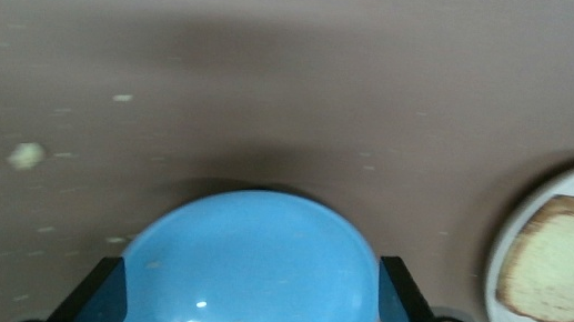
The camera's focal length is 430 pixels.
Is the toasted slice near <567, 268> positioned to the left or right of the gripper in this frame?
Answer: right
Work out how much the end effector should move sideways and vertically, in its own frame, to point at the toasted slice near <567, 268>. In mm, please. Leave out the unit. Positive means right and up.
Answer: 256, -97
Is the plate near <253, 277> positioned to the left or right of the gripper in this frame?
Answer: left
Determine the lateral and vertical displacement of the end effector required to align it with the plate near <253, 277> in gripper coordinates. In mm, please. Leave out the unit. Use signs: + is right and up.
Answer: -11, -86
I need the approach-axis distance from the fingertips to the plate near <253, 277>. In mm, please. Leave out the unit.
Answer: 160
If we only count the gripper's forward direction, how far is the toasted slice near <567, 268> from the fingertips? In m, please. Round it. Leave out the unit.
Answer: 0.19
